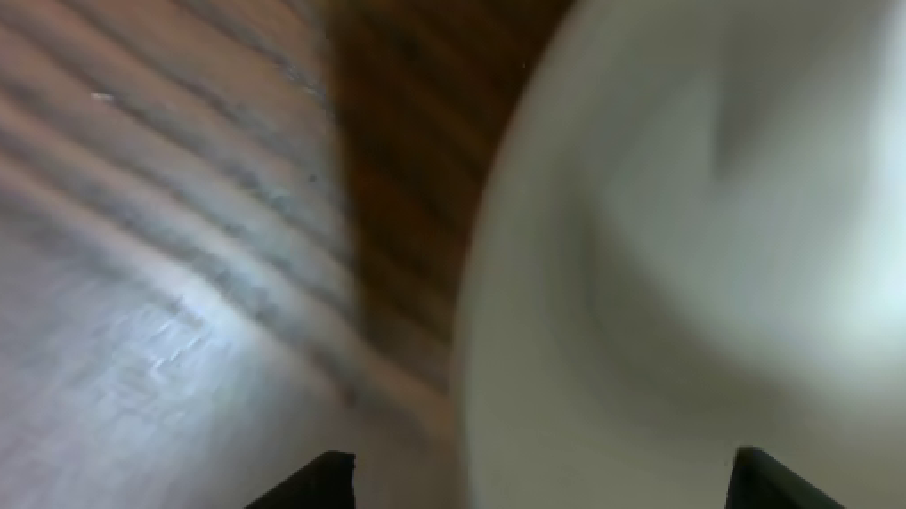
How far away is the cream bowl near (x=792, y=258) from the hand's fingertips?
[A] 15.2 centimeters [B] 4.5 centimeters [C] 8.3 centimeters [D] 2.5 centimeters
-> C
